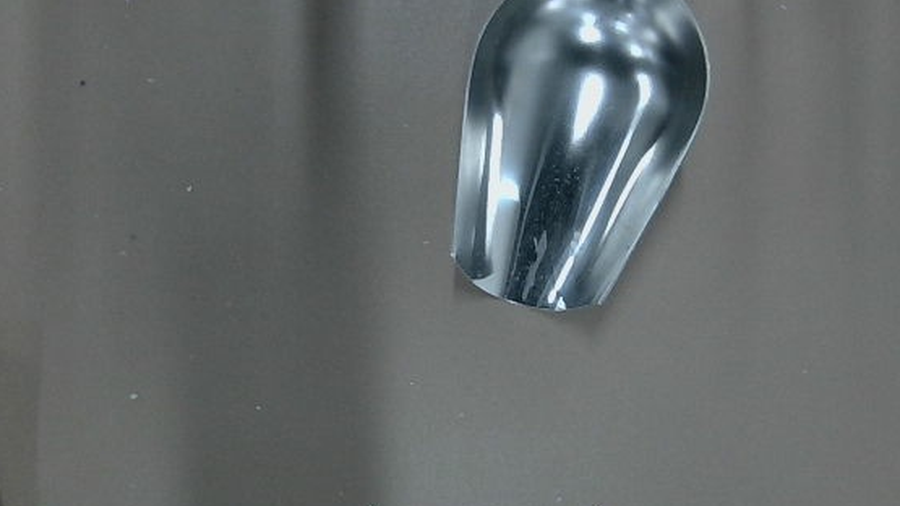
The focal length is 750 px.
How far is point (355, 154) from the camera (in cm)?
34.2
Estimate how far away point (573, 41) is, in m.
0.310
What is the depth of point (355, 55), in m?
0.342
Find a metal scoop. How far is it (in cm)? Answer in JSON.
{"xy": [587, 90], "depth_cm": 31.4}
